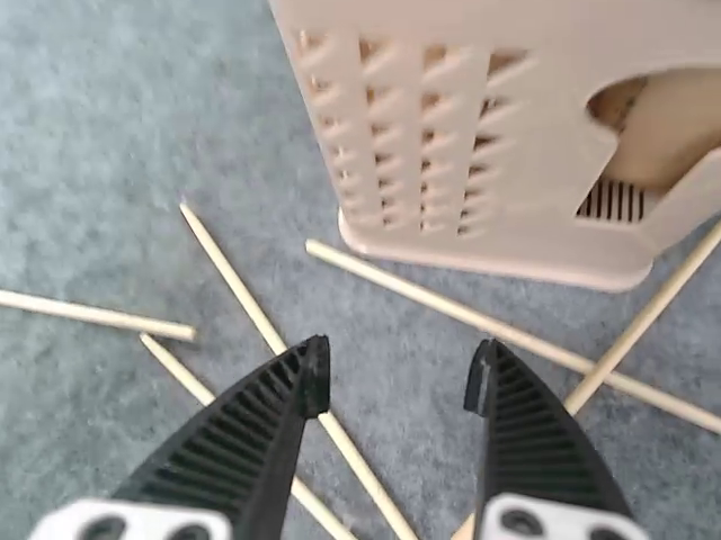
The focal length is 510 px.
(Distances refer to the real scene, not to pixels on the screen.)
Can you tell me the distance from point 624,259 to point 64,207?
27.1 cm

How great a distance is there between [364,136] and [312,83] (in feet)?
0.08

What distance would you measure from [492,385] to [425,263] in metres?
0.13

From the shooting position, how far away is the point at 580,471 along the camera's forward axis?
0.09 meters

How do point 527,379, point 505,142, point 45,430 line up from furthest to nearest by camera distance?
point 45,430 > point 505,142 > point 527,379

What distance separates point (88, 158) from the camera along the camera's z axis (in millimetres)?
277

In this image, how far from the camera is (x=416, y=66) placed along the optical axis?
123 mm

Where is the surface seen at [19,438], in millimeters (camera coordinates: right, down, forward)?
(-157, 75, 226)

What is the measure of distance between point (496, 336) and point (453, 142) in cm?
10.6

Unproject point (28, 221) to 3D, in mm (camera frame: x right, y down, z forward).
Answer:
(-180, -26, 266)

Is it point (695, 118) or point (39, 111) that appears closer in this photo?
point (695, 118)

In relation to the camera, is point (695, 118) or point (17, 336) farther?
point (17, 336)

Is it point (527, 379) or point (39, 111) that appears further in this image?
point (39, 111)

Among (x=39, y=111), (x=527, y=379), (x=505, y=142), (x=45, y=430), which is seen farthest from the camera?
(x=39, y=111)

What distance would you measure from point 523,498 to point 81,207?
10.45 inches

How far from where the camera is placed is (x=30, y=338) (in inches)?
9.56

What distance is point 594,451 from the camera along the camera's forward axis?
90mm

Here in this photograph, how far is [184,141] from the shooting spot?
27.6 centimetres

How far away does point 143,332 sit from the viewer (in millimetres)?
239

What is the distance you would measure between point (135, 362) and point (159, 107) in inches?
5.65

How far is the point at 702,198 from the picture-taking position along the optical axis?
156 mm

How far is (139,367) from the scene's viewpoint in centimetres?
23.3

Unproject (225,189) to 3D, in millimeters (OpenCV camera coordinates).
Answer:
(-76, -42, 263)
